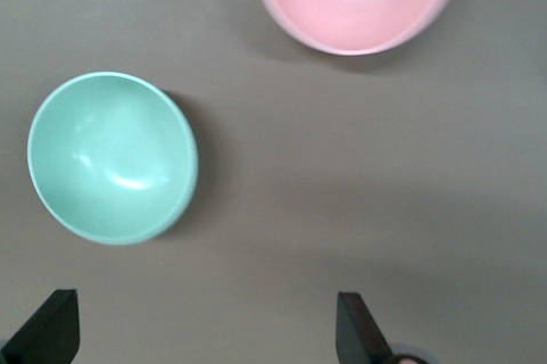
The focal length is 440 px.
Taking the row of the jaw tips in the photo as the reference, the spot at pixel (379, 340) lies below it.
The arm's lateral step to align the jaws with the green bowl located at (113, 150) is 10.1 cm to the left.
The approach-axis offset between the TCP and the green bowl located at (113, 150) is 23.6 cm.
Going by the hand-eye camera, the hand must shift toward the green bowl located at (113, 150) up.
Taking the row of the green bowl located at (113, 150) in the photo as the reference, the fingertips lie below it.
